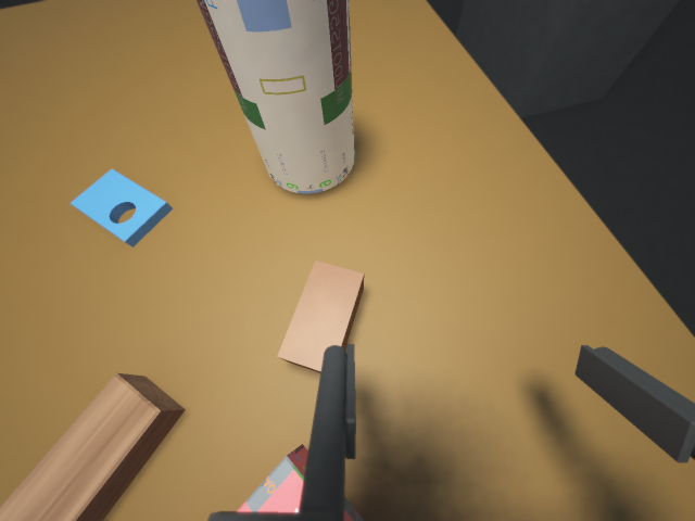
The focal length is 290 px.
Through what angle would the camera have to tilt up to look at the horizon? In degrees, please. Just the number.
64
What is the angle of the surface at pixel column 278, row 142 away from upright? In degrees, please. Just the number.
0
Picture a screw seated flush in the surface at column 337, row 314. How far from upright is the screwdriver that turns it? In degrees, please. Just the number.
0
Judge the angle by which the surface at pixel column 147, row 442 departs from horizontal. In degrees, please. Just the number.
90
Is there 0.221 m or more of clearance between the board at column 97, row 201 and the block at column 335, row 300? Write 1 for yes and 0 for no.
0
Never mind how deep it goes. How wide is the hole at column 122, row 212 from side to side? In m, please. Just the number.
0.018
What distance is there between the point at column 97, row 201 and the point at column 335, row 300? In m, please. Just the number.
0.190
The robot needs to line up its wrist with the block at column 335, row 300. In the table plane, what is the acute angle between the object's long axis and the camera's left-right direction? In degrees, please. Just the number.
72
